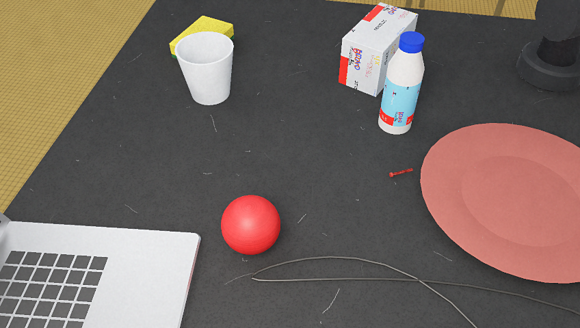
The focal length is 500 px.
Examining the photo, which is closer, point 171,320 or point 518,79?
point 171,320

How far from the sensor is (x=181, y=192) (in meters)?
0.64

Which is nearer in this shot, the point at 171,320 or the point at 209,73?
the point at 171,320

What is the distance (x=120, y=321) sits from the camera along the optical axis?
0.51 metres

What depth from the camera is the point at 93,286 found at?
1.743 feet

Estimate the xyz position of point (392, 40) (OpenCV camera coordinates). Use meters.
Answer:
(0.148, -0.179, 0.723)

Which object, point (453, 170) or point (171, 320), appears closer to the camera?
point (171, 320)

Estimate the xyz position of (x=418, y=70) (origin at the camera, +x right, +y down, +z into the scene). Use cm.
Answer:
(16.4, -11.9, 63.4)

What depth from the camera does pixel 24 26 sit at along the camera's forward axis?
2514 millimetres

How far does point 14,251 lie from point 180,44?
35.0 cm

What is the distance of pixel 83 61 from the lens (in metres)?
2.31

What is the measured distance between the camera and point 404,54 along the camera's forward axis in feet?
2.05

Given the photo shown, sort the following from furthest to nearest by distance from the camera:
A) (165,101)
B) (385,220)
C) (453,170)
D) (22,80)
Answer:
(22,80), (165,101), (453,170), (385,220)

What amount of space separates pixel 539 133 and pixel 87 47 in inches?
87.25

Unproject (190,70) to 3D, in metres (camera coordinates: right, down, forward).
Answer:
(-0.139, -0.130, 0.696)

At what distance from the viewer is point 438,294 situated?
0.54 m

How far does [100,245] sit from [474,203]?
0.45 metres

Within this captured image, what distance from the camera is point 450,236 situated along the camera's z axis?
0.57 m

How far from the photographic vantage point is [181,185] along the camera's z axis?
64.3 centimetres

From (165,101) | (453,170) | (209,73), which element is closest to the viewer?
(453,170)

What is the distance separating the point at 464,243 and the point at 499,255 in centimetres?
4.0

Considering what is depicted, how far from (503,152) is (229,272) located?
1.317 feet

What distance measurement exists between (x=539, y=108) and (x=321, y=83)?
33.0 cm
